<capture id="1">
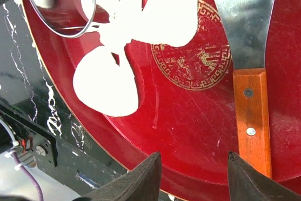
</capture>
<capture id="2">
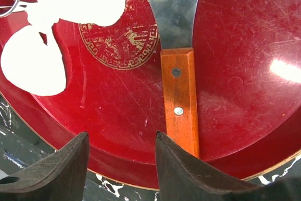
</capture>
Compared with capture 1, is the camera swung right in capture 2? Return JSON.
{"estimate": "yes"}

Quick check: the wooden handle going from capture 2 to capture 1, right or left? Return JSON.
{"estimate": "right"}

